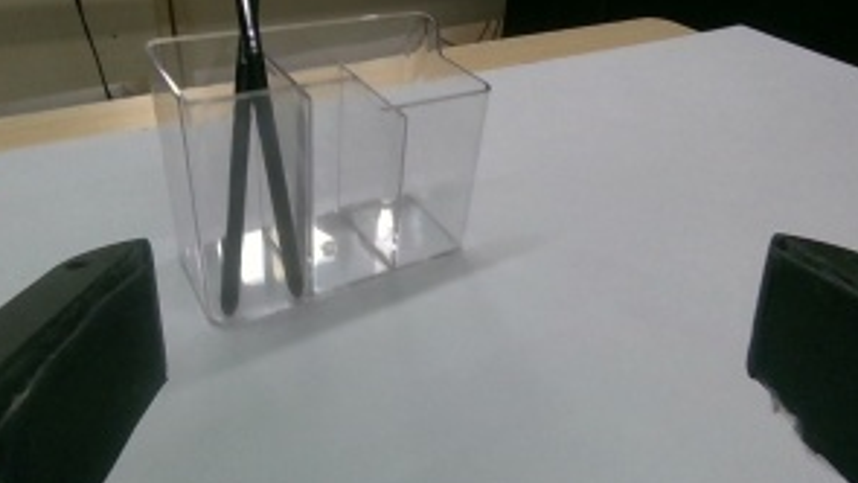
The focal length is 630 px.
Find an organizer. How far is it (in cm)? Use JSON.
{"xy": [376, 106], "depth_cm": 23.6}
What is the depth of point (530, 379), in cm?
24.9
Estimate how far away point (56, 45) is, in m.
1.318
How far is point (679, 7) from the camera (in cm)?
133.7
